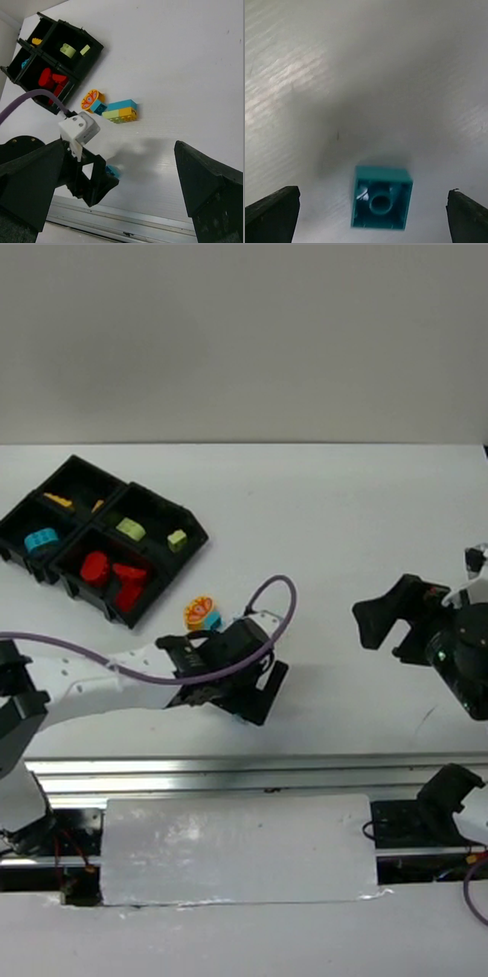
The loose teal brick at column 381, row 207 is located 16 mm from the end effector's fingertips.
